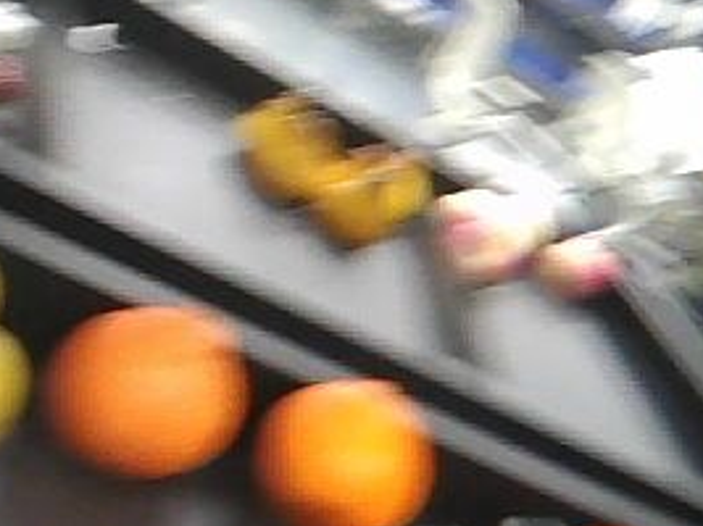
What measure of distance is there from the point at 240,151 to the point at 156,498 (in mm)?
731

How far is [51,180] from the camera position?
2.838ft

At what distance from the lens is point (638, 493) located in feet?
3.331

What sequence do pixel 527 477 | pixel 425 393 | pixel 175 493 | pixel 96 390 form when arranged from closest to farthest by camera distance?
1. pixel 96 390
2. pixel 175 493
3. pixel 527 477
4. pixel 425 393

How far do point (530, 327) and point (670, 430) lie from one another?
0.630 feet

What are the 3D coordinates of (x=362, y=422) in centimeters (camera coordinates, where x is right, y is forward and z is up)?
(0.6, 77.3, -9.4)

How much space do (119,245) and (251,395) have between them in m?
0.141

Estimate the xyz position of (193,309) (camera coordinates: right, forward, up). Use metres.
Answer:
(-0.106, 0.902, -0.032)

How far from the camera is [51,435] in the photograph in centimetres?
75.1

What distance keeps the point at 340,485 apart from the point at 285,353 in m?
0.112

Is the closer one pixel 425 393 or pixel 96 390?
pixel 96 390

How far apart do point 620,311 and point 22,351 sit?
3.150 ft

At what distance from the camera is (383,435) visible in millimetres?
776

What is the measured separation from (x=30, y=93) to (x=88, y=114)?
0.126m

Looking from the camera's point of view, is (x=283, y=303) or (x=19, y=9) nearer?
(x=283, y=303)

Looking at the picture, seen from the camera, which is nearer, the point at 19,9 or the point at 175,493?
the point at 175,493

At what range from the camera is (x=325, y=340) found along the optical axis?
36.42 inches

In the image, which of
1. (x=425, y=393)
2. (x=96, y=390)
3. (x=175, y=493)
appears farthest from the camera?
(x=425, y=393)

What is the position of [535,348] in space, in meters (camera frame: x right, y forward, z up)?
(0.197, 1.403, -0.093)

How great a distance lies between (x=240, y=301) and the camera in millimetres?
903

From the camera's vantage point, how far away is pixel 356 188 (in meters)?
1.330

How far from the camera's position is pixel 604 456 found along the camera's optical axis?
98.3cm

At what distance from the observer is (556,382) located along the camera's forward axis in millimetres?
1335
